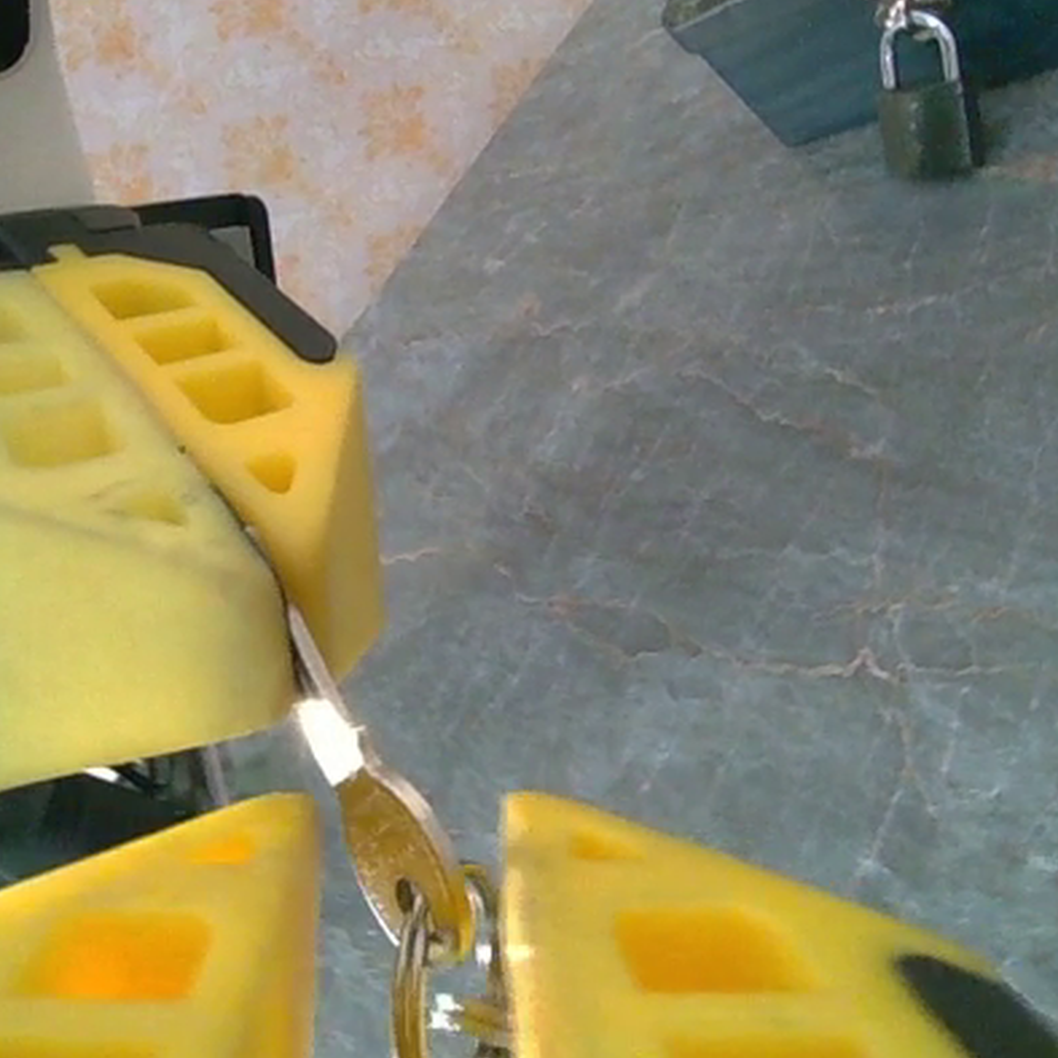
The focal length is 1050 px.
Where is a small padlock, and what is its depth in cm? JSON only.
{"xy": [927, 122], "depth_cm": 33.2}
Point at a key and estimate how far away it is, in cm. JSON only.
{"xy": [350, 763], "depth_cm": 9.5}
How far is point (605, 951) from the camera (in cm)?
6.7
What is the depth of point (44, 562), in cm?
8.8
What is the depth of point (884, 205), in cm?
36.0
